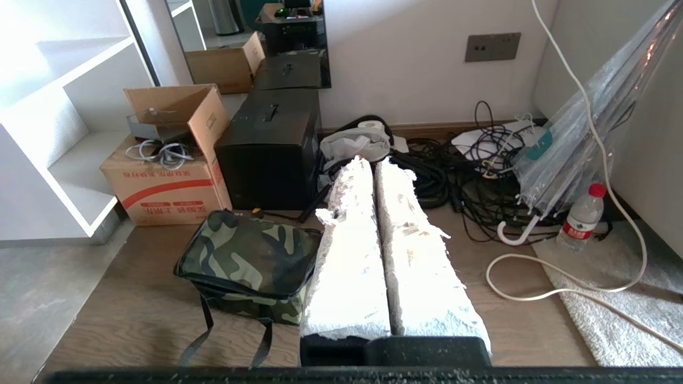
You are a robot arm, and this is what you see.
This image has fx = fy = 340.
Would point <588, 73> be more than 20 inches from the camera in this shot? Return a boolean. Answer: true
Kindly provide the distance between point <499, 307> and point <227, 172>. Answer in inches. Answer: 32.3
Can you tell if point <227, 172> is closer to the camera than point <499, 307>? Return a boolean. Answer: false
